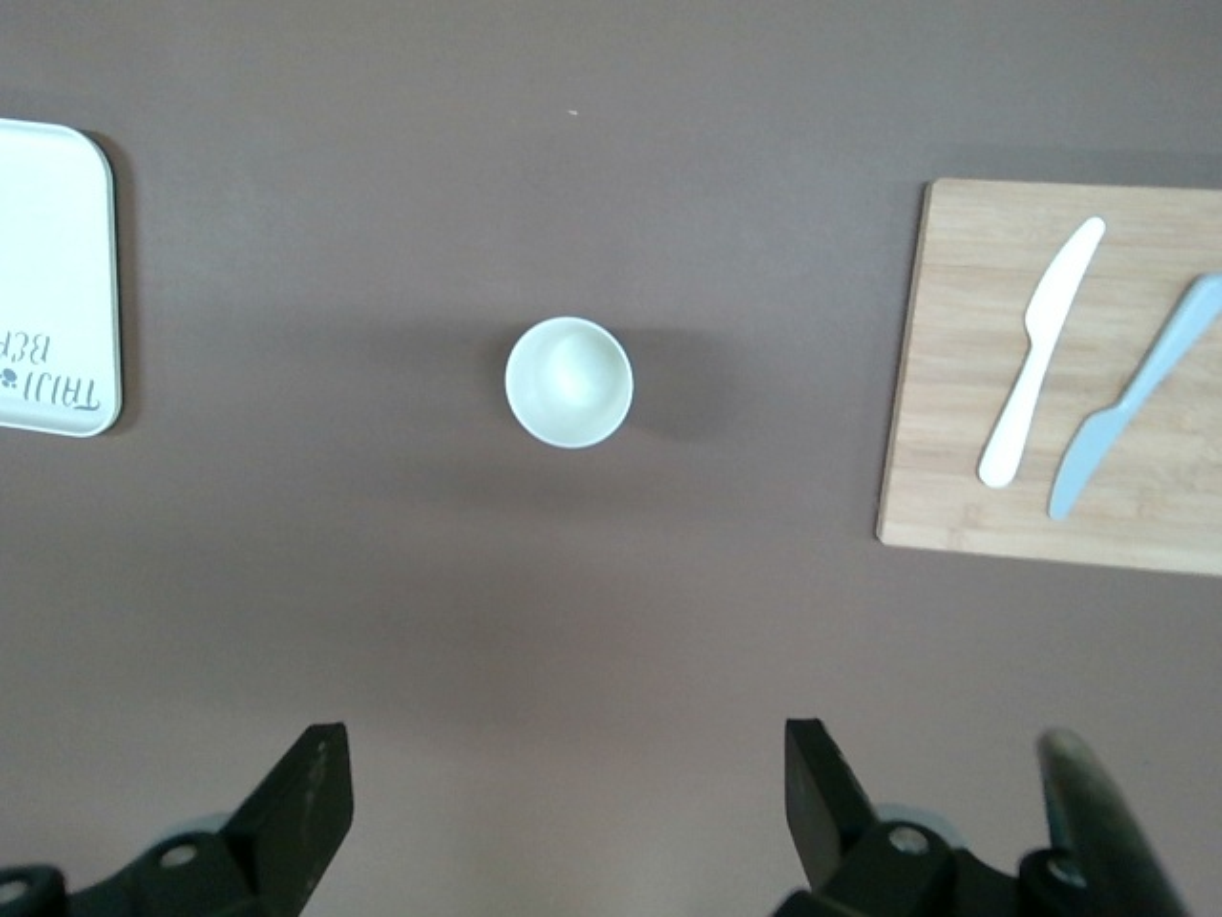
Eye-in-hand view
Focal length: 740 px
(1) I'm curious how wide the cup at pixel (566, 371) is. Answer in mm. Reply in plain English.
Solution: A grasp on the cup at pixel (566, 371) requires a jaw opening of about 79 mm.
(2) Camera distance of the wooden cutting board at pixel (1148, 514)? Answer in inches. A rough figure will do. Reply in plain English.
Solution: From the lens, the wooden cutting board at pixel (1148, 514) is about 19 in away.
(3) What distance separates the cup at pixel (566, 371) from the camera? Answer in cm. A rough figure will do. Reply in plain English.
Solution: From the lens, the cup at pixel (566, 371) is about 49 cm away.
